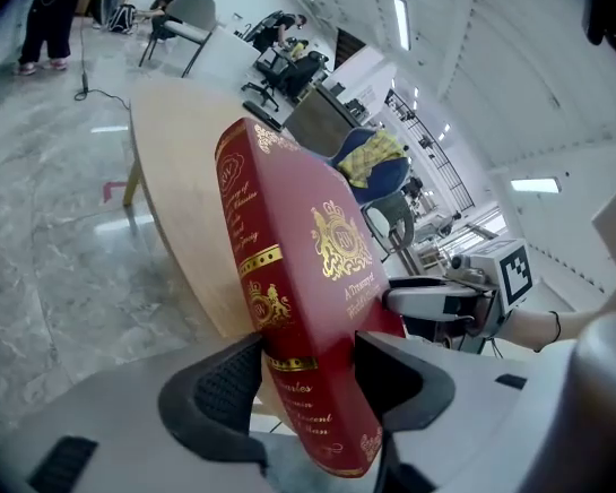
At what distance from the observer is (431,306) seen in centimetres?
14.2

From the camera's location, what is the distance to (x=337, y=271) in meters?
0.111

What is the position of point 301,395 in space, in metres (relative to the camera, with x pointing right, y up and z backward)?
(-0.004, -0.085, -0.078)

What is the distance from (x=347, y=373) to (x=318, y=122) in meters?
2.006

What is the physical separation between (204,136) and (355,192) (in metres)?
0.898

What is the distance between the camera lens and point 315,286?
9.5 centimetres

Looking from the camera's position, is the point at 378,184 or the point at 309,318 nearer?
the point at 309,318

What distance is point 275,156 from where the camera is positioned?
0.108 m

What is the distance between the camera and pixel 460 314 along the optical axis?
133 mm

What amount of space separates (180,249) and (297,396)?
17.1 cm

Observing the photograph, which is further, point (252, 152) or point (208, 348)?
point (252, 152)

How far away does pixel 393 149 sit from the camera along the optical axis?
0.860 m

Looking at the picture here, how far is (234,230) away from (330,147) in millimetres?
1802

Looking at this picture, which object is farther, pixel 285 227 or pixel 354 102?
pixel 354 102

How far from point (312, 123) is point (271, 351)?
201.8cm

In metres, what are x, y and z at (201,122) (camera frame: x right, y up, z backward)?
(-0.224, 0.262, -0.281)

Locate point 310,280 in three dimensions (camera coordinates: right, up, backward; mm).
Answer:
(1, -20, -94)

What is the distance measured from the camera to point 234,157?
99 millimetres

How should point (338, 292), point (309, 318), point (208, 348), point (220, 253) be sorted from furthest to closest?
point (220, 253) > point (338, 292) > point (309, 318) > point (208, 348)

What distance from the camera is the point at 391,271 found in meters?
2.450

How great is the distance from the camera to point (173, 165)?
0.636 ft

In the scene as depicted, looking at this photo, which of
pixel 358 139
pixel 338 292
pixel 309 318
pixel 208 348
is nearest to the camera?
pixel 208 348

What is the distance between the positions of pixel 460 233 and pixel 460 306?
5.444 metres
